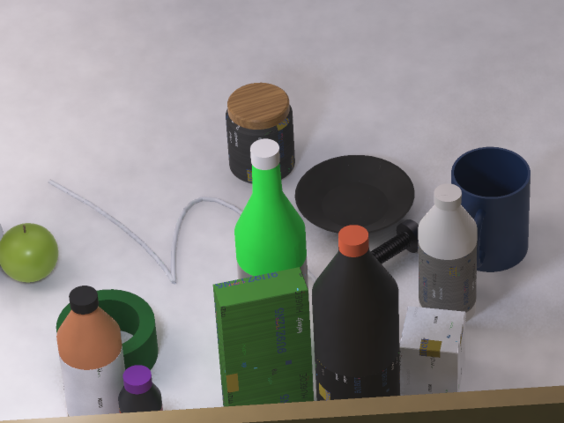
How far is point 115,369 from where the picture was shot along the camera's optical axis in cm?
259.6

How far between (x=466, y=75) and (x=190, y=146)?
0.366 meters

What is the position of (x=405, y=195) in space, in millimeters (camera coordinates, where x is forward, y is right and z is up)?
(2906, 147, 19)

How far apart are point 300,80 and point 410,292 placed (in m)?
0.409

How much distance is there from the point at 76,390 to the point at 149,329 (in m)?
0.142

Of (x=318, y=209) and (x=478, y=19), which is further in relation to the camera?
(x=478, y=19)

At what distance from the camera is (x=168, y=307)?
2.805 meters

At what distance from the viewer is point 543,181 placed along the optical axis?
2939 mm

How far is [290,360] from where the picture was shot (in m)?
2.603

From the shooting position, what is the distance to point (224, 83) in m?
3.103

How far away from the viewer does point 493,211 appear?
2762 millimetres

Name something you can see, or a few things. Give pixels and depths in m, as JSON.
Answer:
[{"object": "box", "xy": [432, 351], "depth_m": 2.634}]

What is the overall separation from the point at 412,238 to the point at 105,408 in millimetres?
441

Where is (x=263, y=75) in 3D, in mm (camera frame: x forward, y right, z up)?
(3111, -23, 173)

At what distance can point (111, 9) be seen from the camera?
3.228 metres

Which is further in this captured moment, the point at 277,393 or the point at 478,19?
the point at 478,19

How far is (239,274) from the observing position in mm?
2645

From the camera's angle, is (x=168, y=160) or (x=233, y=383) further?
(x=168, y=160)
